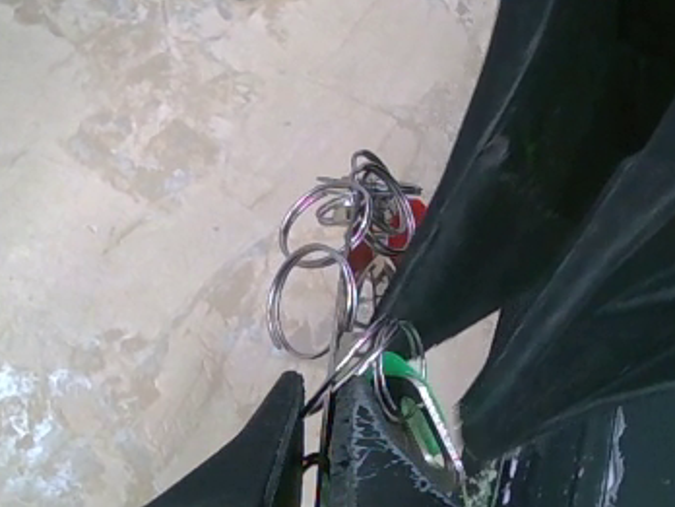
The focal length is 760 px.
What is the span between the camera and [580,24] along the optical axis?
0.158 metres

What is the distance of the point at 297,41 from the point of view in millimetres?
585

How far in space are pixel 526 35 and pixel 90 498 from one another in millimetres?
309

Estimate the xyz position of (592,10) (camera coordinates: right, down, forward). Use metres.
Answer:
(0.054, -0.052, 0.159)

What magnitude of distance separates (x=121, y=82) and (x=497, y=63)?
398 millimetres

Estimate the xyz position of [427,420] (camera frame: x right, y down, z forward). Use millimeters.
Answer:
(17, 31, 138)

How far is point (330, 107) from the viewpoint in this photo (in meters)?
0.558

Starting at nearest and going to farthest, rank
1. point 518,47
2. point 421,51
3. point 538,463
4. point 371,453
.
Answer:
point 371,453, point 518,47, point 538,463, point 421,51

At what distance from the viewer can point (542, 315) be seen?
0.135 m

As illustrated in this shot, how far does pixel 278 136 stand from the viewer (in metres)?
0.526

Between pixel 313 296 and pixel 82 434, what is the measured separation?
15.5 centimetres

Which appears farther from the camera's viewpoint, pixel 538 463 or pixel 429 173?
pixel 429 173

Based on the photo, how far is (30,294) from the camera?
0.412m

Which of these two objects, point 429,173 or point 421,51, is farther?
point 421,51

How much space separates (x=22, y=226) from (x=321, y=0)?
0.315 meters

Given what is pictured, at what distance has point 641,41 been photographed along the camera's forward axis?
0.548 ft

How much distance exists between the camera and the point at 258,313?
1.467 feet

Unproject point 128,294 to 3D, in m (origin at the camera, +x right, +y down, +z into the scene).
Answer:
(-0.117, 0.023, 0.429)

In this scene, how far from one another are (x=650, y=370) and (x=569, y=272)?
32 mm

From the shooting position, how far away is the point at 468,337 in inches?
19.09

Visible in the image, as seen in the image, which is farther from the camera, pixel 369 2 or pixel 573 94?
pixel 369 2

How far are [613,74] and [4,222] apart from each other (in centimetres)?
36.2

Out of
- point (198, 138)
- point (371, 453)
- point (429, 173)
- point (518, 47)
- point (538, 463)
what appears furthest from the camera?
point (429, 173)
